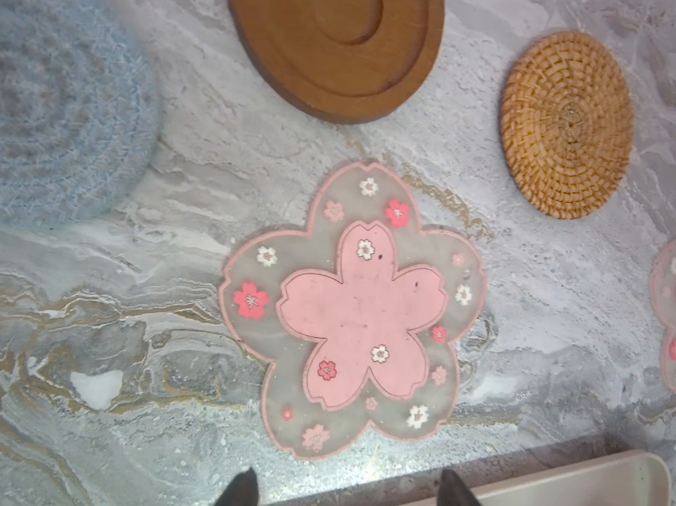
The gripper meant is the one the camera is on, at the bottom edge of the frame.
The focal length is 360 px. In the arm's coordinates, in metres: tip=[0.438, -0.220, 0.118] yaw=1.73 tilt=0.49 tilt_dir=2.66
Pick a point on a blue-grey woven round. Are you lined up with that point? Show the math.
Blue-grey woven round: at (0, 93)
Going straight down, the gripper lands at: (285, 371)
Gap right in the image: about -0.113 m
Gap up in the image: about 0.119 m
Image right, in the arm's axes = (cos(yaw), sin(yaw)) = (cos(1.73), sin(1.73)) = (-0.159, 0.987)
Image up, in the arm's axes = (-sin(yaw), cos(yaw)) = (-0.987, -0.159)
Move = gap right * image right + gap up * image up = -0.113 * (-0.159, 0.987) + 0.119 * (-0.987, -0.159) = (-0.099, -0.130) m
Target = tip + move = (0.438, -0.220) + (-0.099, -0.130) = (0.339, -0.350) m
Distance to move = sqrt((-0.099)^2 + (-0.130)^2) = 0.163 m
Lined up (within 0.02 m)? 0.163 >= 0.02, so no
